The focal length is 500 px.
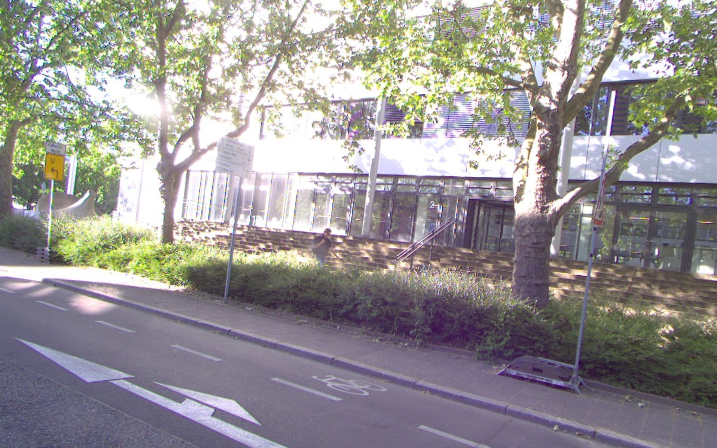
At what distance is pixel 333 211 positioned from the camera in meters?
30.5

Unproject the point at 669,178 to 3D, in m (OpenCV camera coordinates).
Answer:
(11.32, -1.59, 18.05)

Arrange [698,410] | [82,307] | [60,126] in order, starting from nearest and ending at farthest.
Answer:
[698,410]
[82,307]
[60,126]

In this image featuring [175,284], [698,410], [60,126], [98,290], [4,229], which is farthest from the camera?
[60,126]

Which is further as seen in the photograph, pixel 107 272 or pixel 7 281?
pixel 107 272

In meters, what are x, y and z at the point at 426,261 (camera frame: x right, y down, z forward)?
(2.36, 1.25, 17.35)

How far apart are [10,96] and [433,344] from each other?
15.9 metres

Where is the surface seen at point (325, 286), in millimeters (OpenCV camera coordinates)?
(-689, 1292, 10726)

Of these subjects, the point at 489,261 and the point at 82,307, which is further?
the point at 489,261

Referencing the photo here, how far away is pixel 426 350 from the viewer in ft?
27.9

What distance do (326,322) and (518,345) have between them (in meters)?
3.81

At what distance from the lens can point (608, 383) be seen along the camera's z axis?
23.5 feet

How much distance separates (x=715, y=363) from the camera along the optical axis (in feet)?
22.7

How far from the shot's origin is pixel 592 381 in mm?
7196

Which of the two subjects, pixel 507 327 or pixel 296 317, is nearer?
pixel 507 327

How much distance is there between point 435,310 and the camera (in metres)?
8.68

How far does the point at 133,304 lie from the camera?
1025 cm

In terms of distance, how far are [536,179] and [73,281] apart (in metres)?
10.9

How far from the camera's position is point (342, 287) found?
386 inches

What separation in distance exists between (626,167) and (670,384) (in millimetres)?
3561

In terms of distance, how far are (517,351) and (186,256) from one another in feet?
30.7

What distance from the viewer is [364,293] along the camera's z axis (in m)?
9.80

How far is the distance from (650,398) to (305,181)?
915 inches
